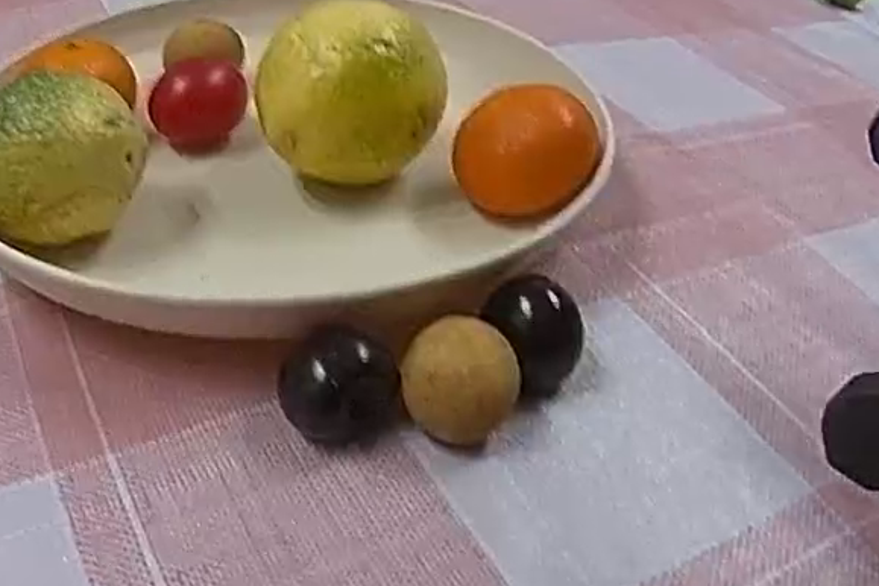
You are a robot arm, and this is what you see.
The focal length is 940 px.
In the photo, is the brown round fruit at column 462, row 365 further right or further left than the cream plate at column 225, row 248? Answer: Right
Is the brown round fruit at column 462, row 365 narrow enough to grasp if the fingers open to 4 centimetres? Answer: Yes
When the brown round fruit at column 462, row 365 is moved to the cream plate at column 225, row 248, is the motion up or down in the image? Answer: Up
